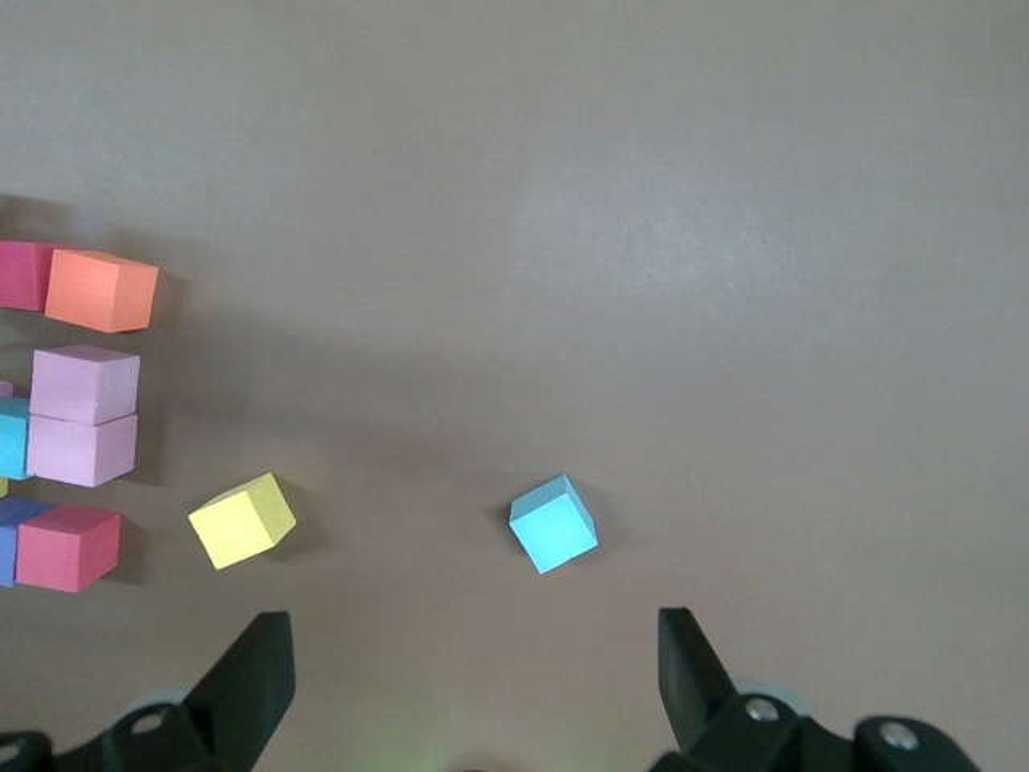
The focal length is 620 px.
**In pixel coordinates, is x of the red block @ [66, 546] minus x of the yellow cube @ [241, 523] negative or positive?**
negative

**If a banner gradually covered the image from the top down, which of the yellow cube @ [241, 523] or the orange cube @ [102, 290] would be hidden first?**
the orange cube

**To swap the places of the sky-blue cube @ [552, 523] and the yellow cube @ [241, 523], which way in the image must the sky-blue cube @ [552, 523] move, left or right?**
left

**Is the red block @ [66, 546] the wrong answer to 'which is more to the left in this image, the red block @ [66, 546] or the sky-blue cube @ [552, 523]?'**
no

